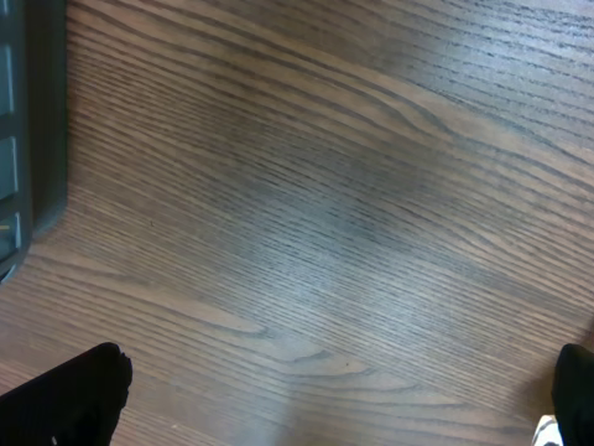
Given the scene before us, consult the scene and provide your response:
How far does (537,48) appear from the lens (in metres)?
0.16

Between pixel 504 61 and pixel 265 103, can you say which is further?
pixel 265 103

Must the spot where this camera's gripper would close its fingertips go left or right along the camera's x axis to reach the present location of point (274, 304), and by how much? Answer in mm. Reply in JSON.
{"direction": "left", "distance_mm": 21}

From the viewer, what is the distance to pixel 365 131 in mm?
188

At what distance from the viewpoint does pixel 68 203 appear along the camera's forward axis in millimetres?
245

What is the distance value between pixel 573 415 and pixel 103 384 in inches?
3.87

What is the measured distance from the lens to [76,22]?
20.2 centimetres

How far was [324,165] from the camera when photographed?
19.9 centimetres

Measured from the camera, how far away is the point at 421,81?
0.569 feet

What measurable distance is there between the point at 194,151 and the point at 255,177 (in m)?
0.03

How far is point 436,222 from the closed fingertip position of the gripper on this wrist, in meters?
0.12

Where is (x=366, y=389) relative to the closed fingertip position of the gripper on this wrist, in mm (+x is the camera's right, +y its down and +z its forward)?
(36, 70, 153)

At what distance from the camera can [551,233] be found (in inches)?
7.25

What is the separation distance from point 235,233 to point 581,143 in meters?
0.17

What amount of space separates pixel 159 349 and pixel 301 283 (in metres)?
0.12

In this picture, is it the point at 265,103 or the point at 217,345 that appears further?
the point at 217,345

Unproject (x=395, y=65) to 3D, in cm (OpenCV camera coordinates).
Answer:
(4.4, -7.0, 17.3)

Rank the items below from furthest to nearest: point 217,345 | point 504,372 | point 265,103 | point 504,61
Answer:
1. point 217,345
2. point 504,372
3. point 265,103
4. point 504,61

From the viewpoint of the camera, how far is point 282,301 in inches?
9.32

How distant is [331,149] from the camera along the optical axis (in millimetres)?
195

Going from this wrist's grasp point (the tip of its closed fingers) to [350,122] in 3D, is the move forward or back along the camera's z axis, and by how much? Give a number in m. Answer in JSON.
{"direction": "forward", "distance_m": 0.093}

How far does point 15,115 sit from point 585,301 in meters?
0.28

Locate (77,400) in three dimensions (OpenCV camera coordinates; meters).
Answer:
(-0.042, 0.034, 0.081)

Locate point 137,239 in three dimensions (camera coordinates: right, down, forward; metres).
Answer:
(-0.092, 0.010, 0.243)

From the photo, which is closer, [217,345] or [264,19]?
[264,19]

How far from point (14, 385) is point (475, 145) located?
36.7cm

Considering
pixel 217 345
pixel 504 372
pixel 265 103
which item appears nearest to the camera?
pixel 265 103
